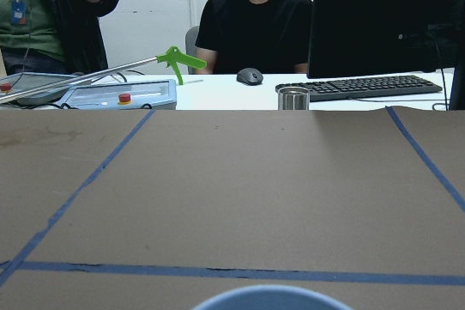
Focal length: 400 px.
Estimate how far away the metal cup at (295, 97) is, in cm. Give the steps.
Physical span ≈ 5.5 cm
Edges: (278, 98), (309, 97)
Apparent span = √((309 − 278)² + (98 − 97)²) = 31 px
Distance = focal length × physical span ÷ apparent span = 400 × 5.5 ÷ 31 = 71.0 cm
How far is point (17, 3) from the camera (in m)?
1.575
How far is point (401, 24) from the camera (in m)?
0.728
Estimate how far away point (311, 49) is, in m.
0.712
